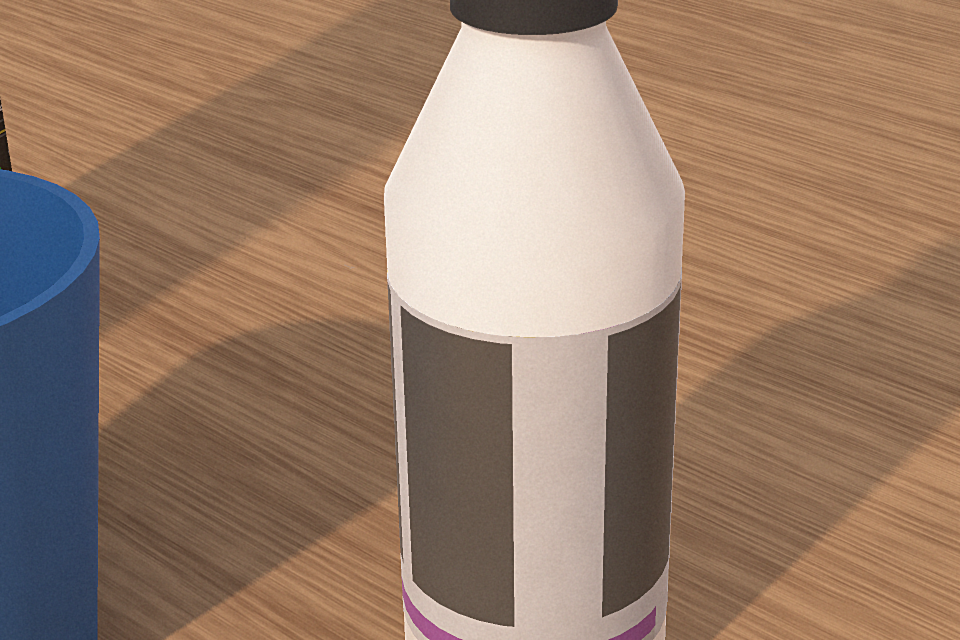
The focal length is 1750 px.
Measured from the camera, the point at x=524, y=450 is 32.5 centimeters away.
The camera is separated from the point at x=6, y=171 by 37.1 centimeters.
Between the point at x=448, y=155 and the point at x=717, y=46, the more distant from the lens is the point at x=717, y=46.
